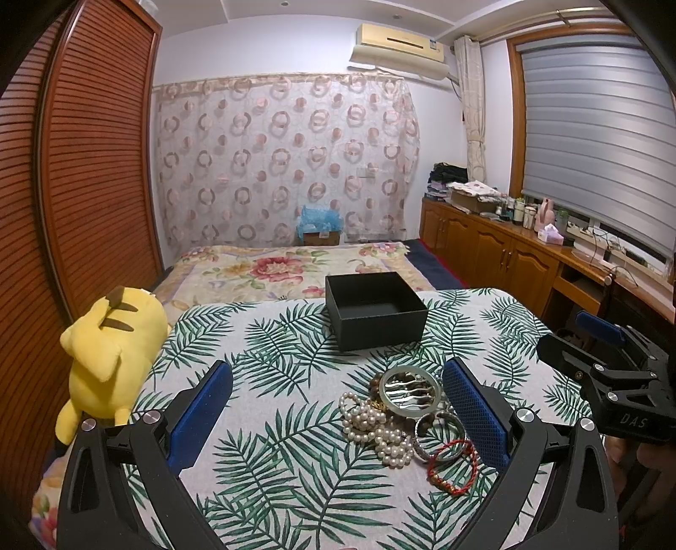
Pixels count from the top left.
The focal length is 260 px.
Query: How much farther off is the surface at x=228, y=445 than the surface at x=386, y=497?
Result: 0.04 m
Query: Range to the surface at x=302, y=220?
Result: 2.15 m
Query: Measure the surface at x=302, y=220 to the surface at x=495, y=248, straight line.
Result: 1.53 m
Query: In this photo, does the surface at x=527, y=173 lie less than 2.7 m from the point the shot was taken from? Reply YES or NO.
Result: YES
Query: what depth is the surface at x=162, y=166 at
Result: 1.65 m
